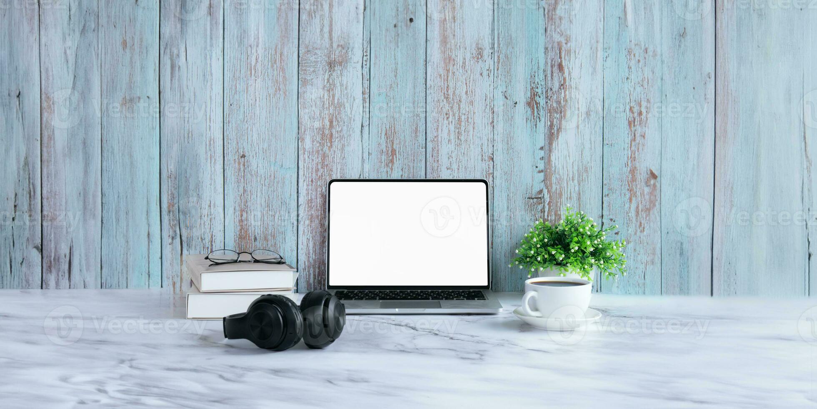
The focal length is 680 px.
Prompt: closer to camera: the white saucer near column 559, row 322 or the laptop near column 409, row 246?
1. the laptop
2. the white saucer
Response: 2. the white saucer

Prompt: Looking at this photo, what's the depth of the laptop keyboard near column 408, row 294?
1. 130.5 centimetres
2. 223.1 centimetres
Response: 1. 130.5 centimetres

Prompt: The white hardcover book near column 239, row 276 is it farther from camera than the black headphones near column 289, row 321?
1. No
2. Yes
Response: 2. Yes

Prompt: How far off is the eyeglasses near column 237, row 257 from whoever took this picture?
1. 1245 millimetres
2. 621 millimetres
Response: 1. 1245 millimetres

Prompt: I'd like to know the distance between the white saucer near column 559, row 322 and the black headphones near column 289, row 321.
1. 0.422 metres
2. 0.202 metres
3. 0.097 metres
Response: 1. 0.422 metres

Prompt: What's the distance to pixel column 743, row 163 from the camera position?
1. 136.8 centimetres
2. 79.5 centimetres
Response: 1. 136.8 centimetres

